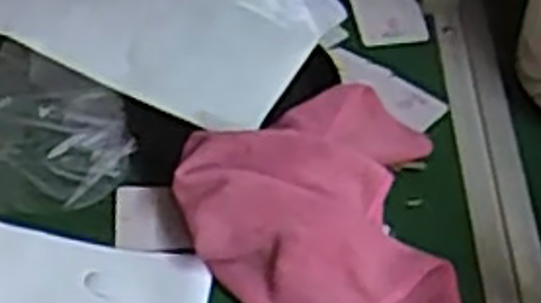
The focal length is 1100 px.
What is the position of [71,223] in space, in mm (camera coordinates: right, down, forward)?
(-121, 44, 680)

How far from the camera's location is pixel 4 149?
726mm

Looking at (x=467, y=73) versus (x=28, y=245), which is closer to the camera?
(x=28, y=245)

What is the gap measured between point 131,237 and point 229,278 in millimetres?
70

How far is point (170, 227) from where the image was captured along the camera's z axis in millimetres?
679

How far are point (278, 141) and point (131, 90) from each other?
4.20 inches

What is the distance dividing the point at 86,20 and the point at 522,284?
331 mm

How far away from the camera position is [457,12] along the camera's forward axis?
2.741ft

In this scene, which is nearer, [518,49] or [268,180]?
[268,180]

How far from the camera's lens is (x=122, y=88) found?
0.71 meters

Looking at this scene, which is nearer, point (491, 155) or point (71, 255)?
point (71, 255)

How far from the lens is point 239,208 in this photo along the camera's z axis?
64.4 cm

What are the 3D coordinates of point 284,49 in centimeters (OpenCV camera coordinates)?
(0.9, -6.8, 75.0)

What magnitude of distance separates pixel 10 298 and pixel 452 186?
0.948ft

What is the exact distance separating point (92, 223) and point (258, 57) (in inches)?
6.20

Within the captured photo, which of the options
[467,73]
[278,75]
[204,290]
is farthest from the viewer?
[467,73]

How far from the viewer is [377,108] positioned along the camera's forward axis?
2.401 ft

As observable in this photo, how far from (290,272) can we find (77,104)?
0.695 ft

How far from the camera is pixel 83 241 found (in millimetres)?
671

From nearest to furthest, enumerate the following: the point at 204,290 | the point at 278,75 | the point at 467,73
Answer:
the point at 204,290 → the point at 278,75 → the point at 467,73

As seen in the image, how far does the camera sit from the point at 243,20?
2.524 feet

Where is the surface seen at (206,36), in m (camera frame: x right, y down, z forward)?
(-0.043, -0.077, 0.749)

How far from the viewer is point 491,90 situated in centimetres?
79.8
